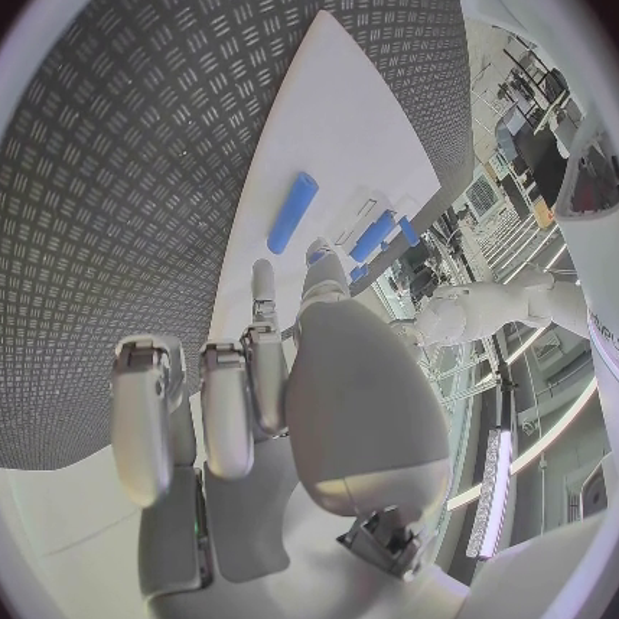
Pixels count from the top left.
Find a peg. Give the pixel, then the depth in centimetres.
(292, 214), 11.7 cm
